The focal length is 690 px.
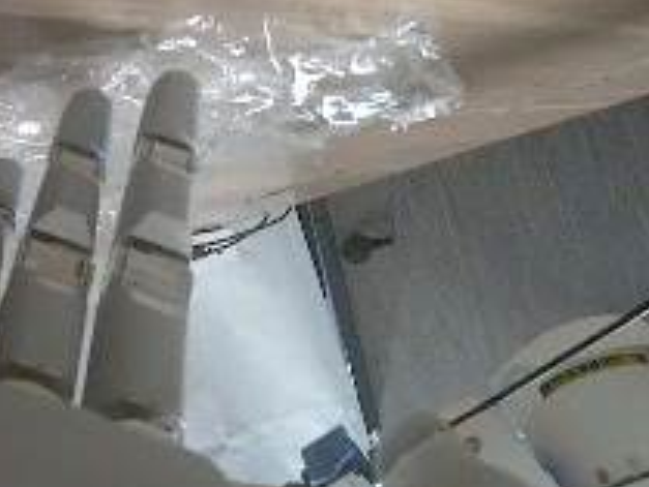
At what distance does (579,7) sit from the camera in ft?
0.993

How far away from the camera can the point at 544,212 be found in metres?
2.025

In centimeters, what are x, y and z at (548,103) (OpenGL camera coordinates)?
(14.9, 9.5, -59.2)

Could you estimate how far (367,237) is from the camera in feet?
7.498

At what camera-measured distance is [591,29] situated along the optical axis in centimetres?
35.0

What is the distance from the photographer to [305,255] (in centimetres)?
114.4

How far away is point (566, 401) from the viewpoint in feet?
1.140

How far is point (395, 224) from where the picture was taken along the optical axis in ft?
7.334

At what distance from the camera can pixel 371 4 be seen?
0.210 metres

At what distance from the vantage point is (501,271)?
2106mm

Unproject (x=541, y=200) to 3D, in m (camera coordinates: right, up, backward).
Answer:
(0.492, 0.103, -2.023)

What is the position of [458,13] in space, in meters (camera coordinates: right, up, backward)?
(0.039, 0.070, -0.254)

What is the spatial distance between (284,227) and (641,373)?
80.6cm
